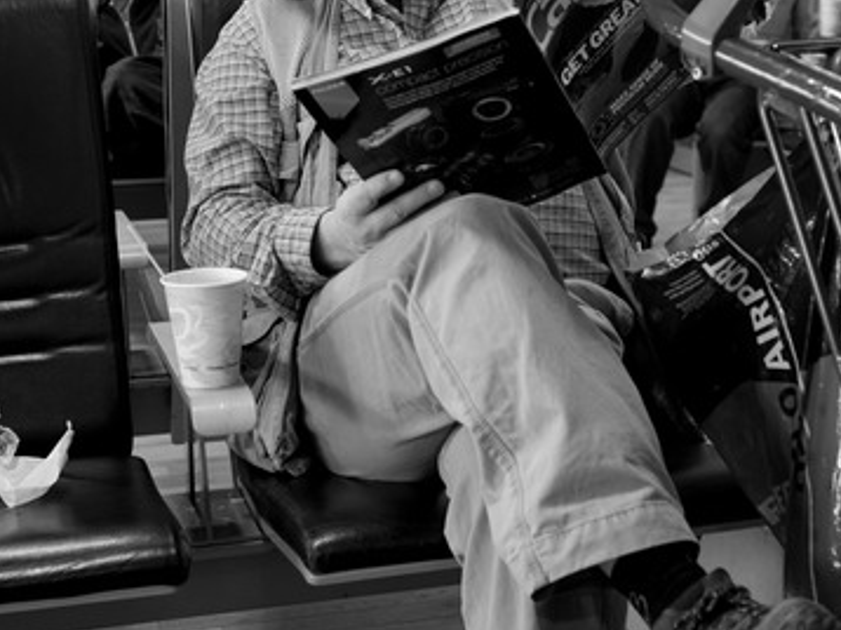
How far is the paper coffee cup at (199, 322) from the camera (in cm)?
180.2
